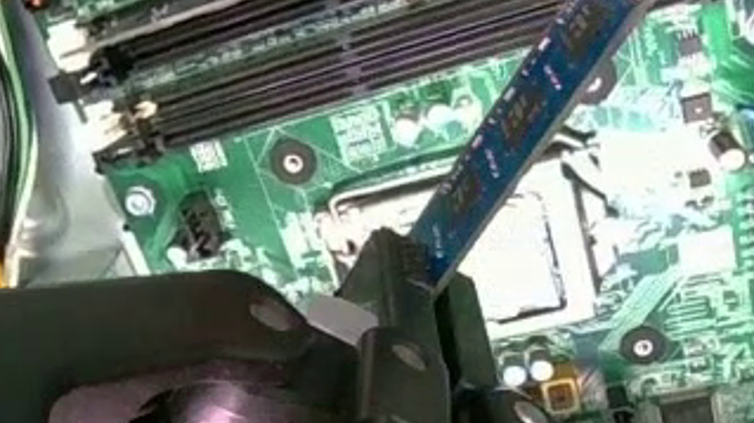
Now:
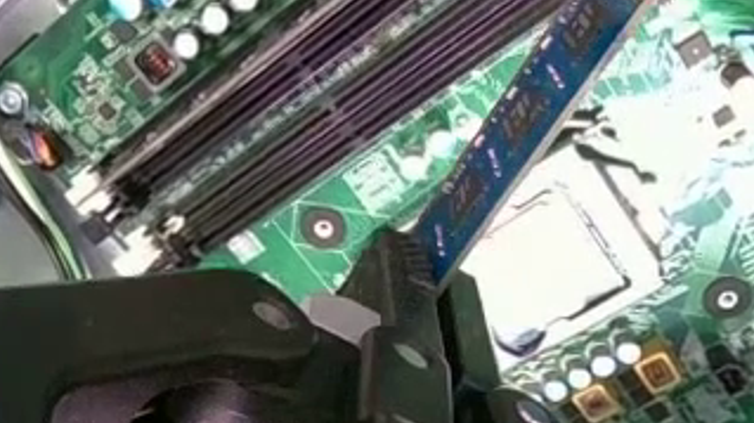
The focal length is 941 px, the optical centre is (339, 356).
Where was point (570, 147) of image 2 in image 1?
[556, 162]
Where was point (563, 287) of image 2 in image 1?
[504, 291]
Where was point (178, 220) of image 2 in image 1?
[150, 107]
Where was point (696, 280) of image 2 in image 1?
[621, 321]
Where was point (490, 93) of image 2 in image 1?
[498, 83]
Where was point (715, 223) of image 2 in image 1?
[657, 274]
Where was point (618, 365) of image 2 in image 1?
[527, 378]
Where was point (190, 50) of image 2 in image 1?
out of view
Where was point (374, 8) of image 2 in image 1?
out of view
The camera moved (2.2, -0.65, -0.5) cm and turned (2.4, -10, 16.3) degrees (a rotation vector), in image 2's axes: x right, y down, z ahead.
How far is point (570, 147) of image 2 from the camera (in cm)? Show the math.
Same point in image 1: (556, 162)
Lens distortion: small
Without the rotation = (556, 162) rotated by (-2.4, 10, -16.3) degrees = (671, 114)
Parallax in x = 671 - 570 = 101 px
Pixels from centre = 671 - 339 = 332 px
Depth = (focal length × move right - pixels from centre × move ahead) / parallax = (941 × 2.2 - 332 × (-0.5)) / 101 = (2070.2 - (-166)) / 101 = 2236.2 / 101 = 22.1 cm
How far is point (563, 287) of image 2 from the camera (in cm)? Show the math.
Same point in image 1: (504, 291)
Lens distortion: small
Without the rotation = (504, 291) rotated by (-2.4, 10, -16.3) degrees = (657, 259)
Parallax in x = 657 - 563 = 94 px
Pixels from centre = 657 - 339 = 318 px
Depth = (focal length × move right - pixels from centre × move ahead) / parallax = (941 × 2.2 - 318 × (-0.5)) / 94 = (2070.2 - (-159)) / 94 = 2229.2 / 94 = 23.7 cm
